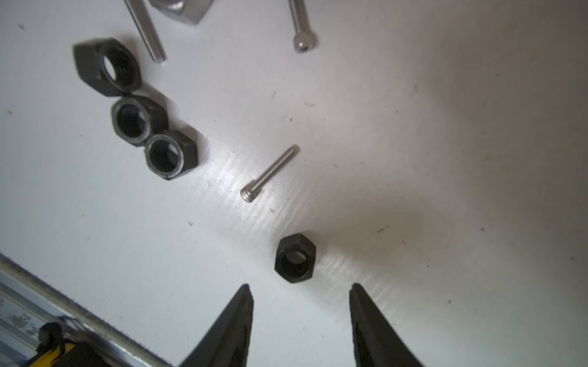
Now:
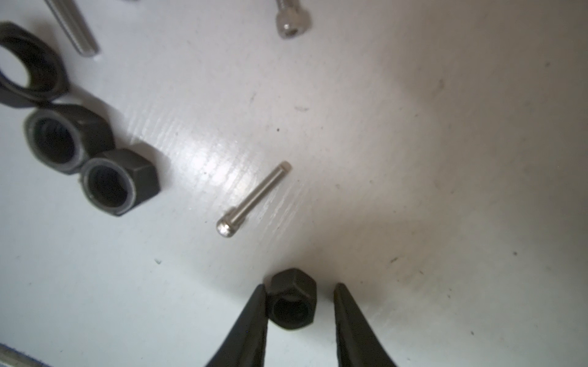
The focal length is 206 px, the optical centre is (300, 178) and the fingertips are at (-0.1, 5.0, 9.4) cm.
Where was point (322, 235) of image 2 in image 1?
[322, 206]
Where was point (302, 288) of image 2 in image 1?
[304, 246]
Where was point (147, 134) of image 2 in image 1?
[193, 120]
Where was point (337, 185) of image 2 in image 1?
[335, 165]
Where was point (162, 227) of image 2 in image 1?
[197, 193]
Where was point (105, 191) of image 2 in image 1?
[161, 160]
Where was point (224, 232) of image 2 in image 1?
[246, 198]
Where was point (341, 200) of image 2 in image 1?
[338, 177]
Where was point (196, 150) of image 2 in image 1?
[228, 134]
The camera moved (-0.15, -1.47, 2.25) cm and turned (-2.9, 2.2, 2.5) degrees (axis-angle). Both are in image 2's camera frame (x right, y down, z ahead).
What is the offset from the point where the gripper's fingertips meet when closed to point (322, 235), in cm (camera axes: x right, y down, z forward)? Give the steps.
Same point in image 1: (322, 206)
Lens distortion: small
Without the rotation = (322, 206) rotated by (2.9, -2.2, -2.5) degrees = (315, 195)
Shift in y = 195 - 235 = -40 px
Pixels from centre = 195 - 178 = 17 px
Depth = (focal length * move down - pixels from centre * move ahead) / shift = (206 * (-1.47) - 17 * 2.25) / (-40) = (-302.82 - 38.25) / (-40) = -341.07 / (-40) = 8.5 cm
Right of the camera: about 0.9 cm
Down from the camera: about 2.2 cm
From the fingertips = (right, down, depth) - fingertips = (0.9, 2.2, 8.5) - (-0.1, 5.0, 9.4) = (1.0, -2.8, -0.9) cm
Between the fingers? no
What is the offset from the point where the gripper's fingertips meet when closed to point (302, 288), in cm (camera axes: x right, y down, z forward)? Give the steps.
Same point in image 1: (304, 246)
Lens distortion: small
Without the rotation = (304, 246) rotated by (2.9, -2.2, -2.5) degrees = (299, 235)
Shift in y = 235 - 288 = -53 px
Pixels from centre = 235 - 178 = 57 px
Depth = (focal length * move down - pixels from centre * move ahead) / shift = (206 * (-1.47) - 57 * 2.25) / (-53) = (-302.82 - 128.25) / (-53) = -431.07 / (-53) = 8.1 cm
Right of the camera: about 0.1 cm
Down from the camera: about 4.1 cm
From the fingertips = (right, down, depth) - fingertips = (0.1, 4.1, 8.1) - (-0.1, 5.0, 9.4) = (0.2, -0.9, -1.3) cm
Between the fingers? maybe
